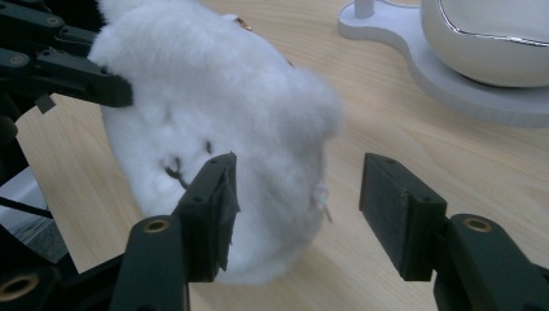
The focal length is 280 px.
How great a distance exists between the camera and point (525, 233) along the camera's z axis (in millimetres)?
166

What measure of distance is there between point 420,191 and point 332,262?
12.8cm

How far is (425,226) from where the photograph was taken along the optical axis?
0.070m

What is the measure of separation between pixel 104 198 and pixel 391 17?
0.339m

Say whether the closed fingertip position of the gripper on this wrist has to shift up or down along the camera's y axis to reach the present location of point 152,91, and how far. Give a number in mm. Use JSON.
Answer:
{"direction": "up", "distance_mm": 40}

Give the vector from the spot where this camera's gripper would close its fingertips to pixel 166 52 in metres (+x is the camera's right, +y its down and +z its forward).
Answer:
(-0.061, -0.057, 0.024)

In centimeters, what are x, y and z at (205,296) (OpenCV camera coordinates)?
(-4.8, 9.7, 19.4)

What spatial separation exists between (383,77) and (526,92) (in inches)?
4.11

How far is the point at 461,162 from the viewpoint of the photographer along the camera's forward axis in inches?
7.85

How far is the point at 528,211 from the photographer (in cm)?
17.2

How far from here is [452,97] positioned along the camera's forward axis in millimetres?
220

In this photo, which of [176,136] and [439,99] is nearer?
[176,136]

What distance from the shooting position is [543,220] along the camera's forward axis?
0.167 metres

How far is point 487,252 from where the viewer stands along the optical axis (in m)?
0.057

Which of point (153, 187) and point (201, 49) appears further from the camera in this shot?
point (153, 187)

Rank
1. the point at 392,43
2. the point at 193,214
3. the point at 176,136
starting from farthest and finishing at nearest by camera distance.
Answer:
the point at 392,43 > the point at 176,136 > the point at 193,214

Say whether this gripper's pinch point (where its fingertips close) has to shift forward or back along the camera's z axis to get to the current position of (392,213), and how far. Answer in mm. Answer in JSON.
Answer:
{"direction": "back", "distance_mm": 33}

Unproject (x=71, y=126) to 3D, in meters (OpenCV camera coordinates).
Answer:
(-0.257, -0.037, 0.355)

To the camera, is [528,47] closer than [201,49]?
No

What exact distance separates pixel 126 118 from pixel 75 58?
0.037m

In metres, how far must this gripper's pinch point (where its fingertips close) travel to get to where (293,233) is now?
0.036

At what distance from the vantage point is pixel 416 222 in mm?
70

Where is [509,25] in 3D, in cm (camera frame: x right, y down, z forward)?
(13.1, -7.2, 15.5)

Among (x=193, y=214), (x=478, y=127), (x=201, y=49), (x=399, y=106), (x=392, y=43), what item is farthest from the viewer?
(x=392, y=43)

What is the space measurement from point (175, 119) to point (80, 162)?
229 mm

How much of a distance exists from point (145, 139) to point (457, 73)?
239 millimetres

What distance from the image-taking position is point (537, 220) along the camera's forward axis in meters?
0.168
